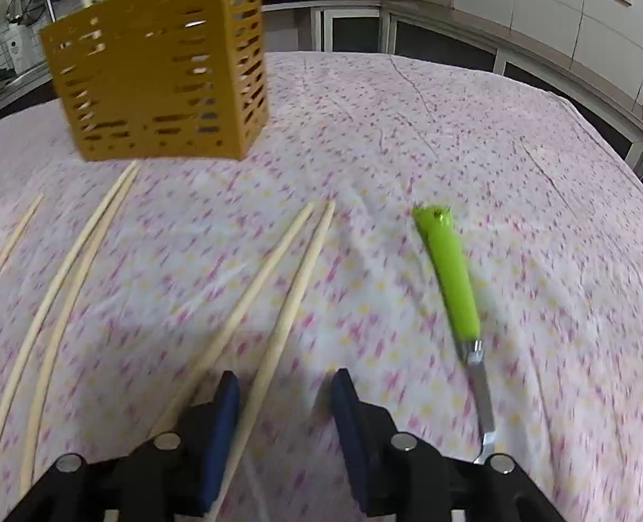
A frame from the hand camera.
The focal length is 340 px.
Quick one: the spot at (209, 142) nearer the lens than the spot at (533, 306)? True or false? false
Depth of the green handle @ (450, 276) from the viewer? 154 millimetres
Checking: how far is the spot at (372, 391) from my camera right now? 124 millimetres
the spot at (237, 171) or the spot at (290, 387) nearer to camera the spot at (290, 387)
